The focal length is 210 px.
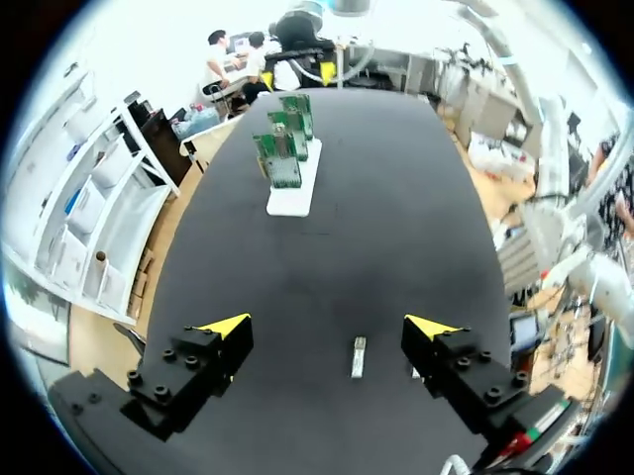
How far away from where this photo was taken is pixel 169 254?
0.346m

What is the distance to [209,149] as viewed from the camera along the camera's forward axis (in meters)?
0.893

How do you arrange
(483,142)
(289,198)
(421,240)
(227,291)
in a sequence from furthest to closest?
(483,142)
(289,198)
(421,240)
(227,291)

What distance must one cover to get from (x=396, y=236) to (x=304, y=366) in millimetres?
257

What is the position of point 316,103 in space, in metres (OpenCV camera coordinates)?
(-0.035, -0.480, 0.606)

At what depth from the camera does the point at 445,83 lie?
1.657m

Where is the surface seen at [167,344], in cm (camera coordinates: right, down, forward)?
(-28.5, 18.5, 25.9)

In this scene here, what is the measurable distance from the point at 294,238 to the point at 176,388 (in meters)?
0.319

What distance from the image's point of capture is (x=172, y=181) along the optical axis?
1.465m

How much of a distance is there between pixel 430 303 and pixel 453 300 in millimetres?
44

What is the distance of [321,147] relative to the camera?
1.547 ft

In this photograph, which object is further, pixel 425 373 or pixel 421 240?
pixel 421 240

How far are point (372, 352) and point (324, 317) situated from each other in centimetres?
8.8

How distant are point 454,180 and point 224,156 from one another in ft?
1.935

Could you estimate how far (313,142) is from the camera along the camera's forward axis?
1.556 feet

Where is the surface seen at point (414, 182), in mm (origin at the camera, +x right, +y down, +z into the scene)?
(189, -128, 407)

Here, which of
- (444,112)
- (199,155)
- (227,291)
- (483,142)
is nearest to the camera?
(227,291)

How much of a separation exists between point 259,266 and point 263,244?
0.040 m

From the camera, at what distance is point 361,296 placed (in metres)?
0.300

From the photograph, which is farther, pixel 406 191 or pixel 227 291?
pixel 406 191

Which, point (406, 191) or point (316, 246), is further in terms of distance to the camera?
point (406, 191)

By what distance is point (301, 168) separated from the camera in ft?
1.400

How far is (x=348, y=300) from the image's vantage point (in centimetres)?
29.9
